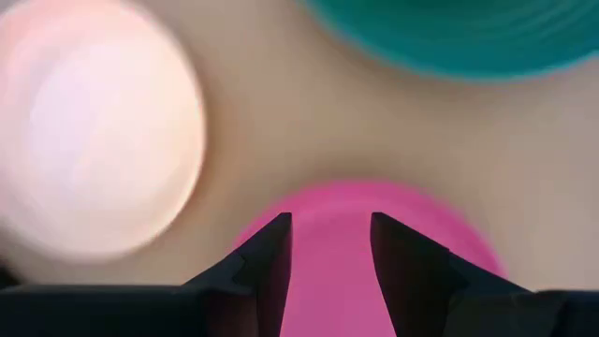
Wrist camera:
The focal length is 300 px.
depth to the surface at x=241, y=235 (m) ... 0.233
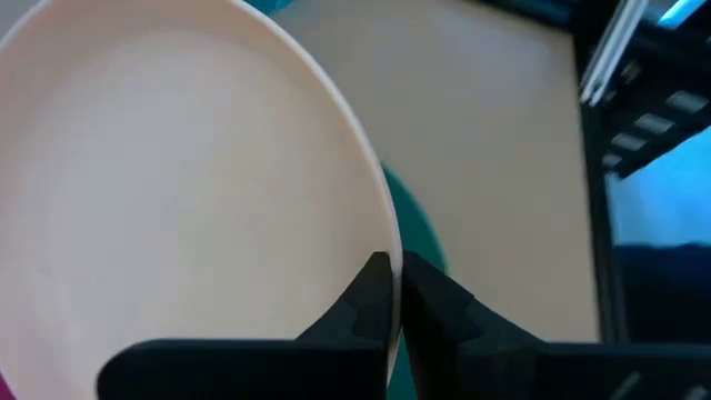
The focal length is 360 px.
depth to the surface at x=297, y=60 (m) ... 0.107
